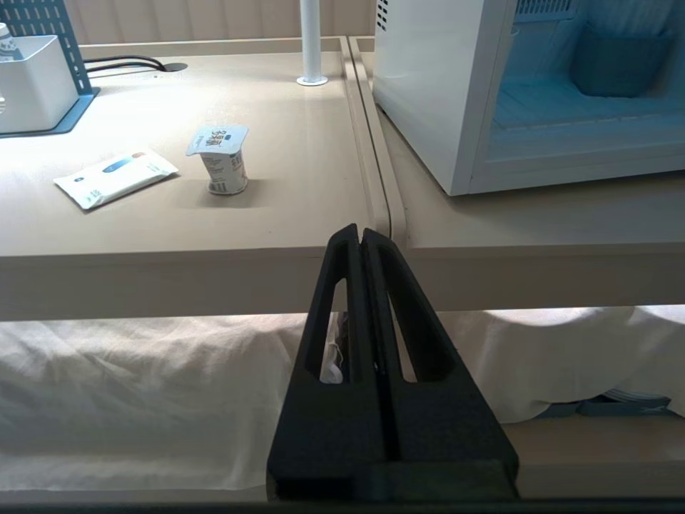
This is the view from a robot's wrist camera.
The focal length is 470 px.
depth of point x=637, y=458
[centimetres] ~82.7 cm
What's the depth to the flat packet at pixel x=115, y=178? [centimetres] ~55.4 cm
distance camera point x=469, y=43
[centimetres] ~42.3 cm
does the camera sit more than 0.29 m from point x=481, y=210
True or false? True
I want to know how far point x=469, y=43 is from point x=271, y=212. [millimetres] ~255 mm
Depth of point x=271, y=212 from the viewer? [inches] ~20.0 in
